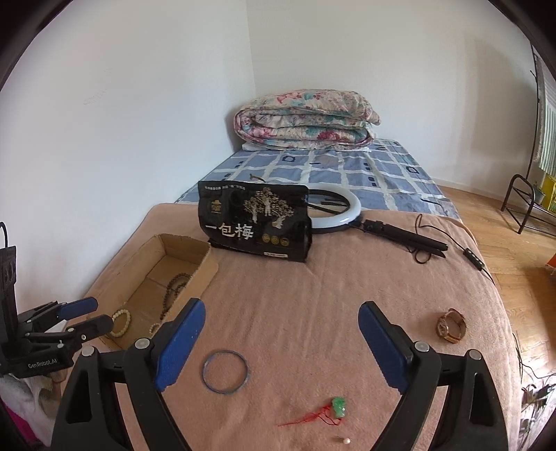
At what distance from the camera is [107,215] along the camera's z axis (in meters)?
0.451

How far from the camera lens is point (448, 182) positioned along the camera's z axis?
131.0 centimetres

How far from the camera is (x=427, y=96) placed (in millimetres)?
965

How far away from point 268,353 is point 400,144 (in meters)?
1.431

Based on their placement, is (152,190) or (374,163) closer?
(152,190)

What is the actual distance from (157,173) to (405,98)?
5.094 ft

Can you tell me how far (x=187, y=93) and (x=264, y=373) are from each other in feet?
3.125

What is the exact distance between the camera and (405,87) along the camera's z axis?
3.237ft

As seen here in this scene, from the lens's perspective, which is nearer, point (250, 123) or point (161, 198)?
point (161, 198)

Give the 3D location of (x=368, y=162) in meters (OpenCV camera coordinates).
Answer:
(0.405, -0.357, 0.862)

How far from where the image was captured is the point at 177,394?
0.737ft

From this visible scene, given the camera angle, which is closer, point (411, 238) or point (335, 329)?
point (335, 329)

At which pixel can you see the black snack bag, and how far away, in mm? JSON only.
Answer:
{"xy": [255, 222], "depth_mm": 410}

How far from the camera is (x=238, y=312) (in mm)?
339

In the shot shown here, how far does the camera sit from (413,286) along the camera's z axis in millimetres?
339

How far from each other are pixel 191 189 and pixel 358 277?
70.0cm

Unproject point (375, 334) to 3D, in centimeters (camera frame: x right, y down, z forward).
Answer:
(4.4, 4.3, 8.5)

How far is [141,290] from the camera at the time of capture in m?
0.376
